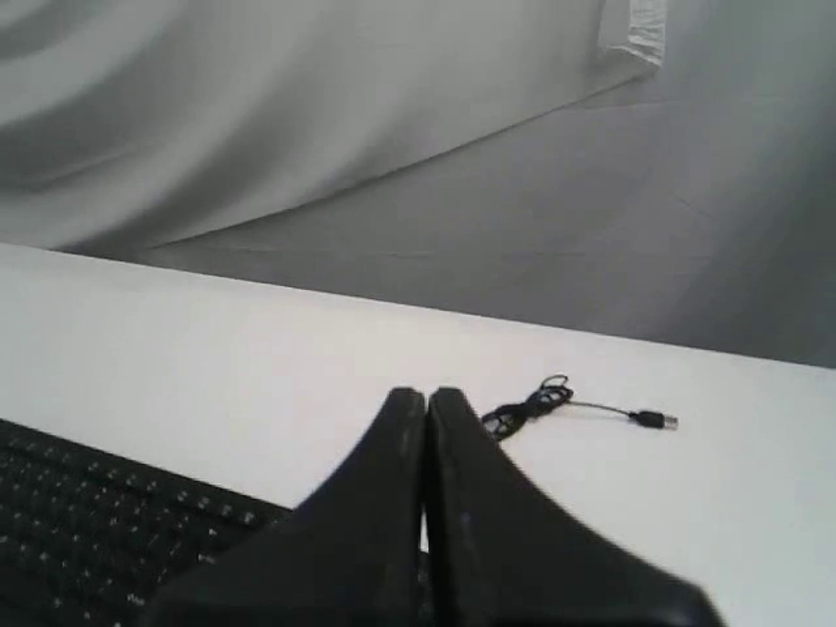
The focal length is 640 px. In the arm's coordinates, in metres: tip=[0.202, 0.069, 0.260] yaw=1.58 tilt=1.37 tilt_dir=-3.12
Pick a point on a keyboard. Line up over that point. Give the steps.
Keyboard: pixel (99, 528)
Spot straight below the gripper: below the image
Gap right in the image ~ -0.223 m
Gap up in the image ~ 0.204 m
Image right, in the arm's axes = (cos(yaw), sin(yaw)) = (cos(1.58), sin(1.58)) = (-0.009, 1.000)
Image up, in the arm's axes = (-sin(yaw), cos(yaw)) = (-1.000, -0.009)
Move = gap right * image right + gap up * image up = -0.223 * (-0.009, 1.000) + 0.204 * (-1.000, -0.009) = (-0.202, -0.225) m
Target = tip + move = (0.202, 0.069) + (-0.202, -0.225) = (0.000, -0.156) m
Length of the move = sqrt((-0.202)**2 + (-0.225)**2) = 0.302 m
Lined up already (within 0.02 m)? 0.302 >= 0.02, so no
